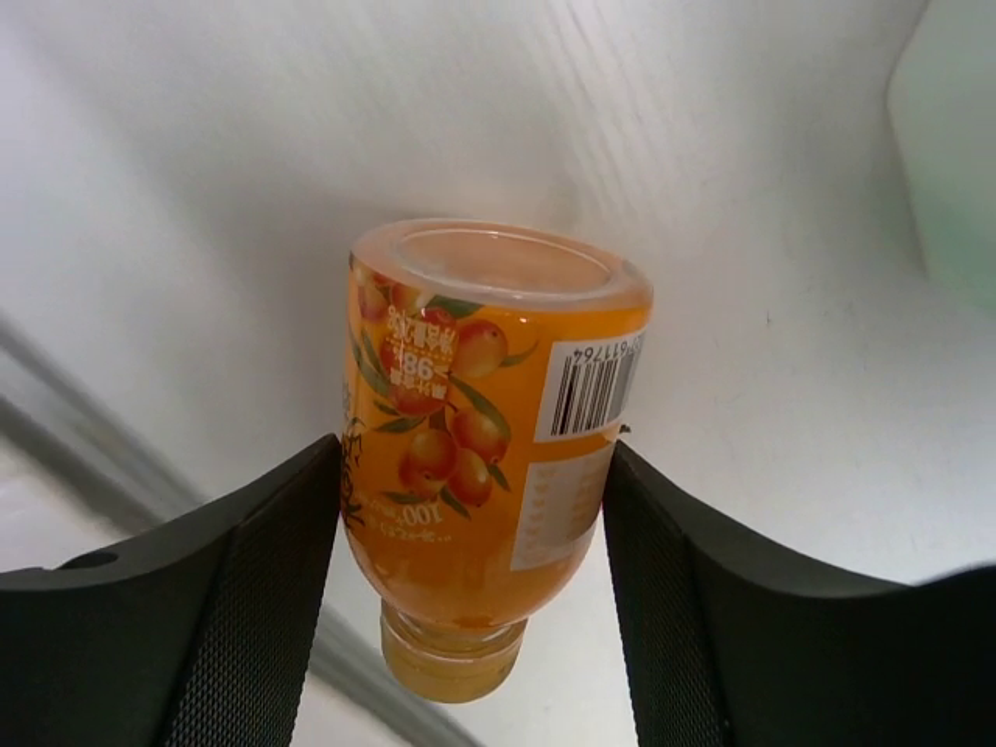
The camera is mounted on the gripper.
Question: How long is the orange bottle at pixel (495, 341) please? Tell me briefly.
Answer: About 0.119 m, I think.

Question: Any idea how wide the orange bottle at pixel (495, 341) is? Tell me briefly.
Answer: Something like 0.055 m.

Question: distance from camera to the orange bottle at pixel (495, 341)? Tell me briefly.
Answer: It's 0.102 m away.

